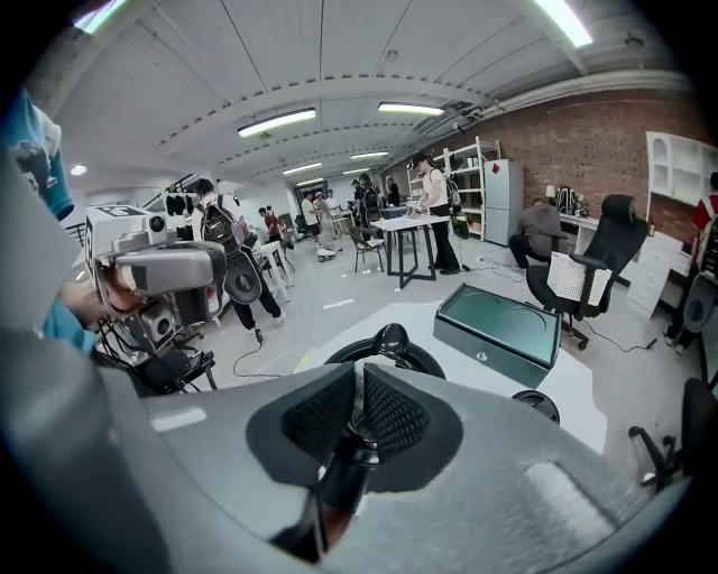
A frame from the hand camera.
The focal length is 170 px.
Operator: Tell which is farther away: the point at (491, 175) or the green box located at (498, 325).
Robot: The point at (491, 175).
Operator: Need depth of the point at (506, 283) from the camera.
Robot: ~156 cm.
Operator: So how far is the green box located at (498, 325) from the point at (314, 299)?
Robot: ~210 cm.
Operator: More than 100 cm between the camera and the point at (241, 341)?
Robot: Yes.
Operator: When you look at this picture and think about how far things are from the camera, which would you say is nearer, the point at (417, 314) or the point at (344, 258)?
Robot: The point at (417, 314).
